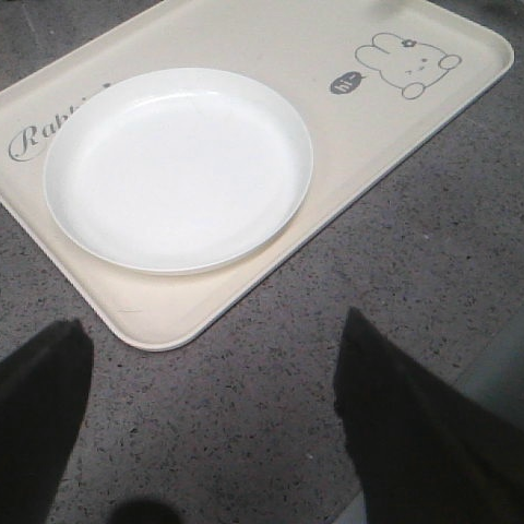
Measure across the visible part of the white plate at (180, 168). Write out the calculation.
Actual size ≈ 18.0 cm
Opposite edges: (45, 170), (311, 170)
Apparent size = 311 − 45 = 266 px
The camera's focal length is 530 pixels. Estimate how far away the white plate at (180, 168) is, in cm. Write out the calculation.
Depth = focal length × actual size / apparent size = 530 × 18.0 / 266 = 35.9 cm
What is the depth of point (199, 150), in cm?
38.9
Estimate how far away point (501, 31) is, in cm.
44.8
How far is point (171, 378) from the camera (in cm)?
29.9
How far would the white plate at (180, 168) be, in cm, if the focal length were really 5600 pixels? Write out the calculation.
Depth = focal length × actual size / apparent size = 5600 × 18.0 / 266 = 378.9 cm
